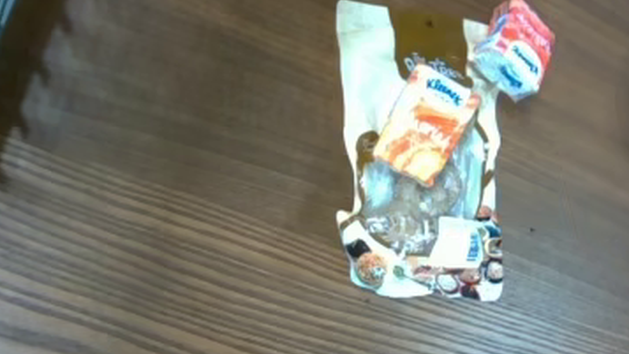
farther from camera (the point at (97, 191) vs the point at (541, 55)) = The point at (541, 55)
the point at (413, 265) camera depth = 42.8 cm
the point at (374, 309) z distance from camera = 44.3 cm
sensor-to-point at (265, 349) distance = 41.6 cm
distance from the point at (97, 191) to the point at (374, 309) = 22.1 cm
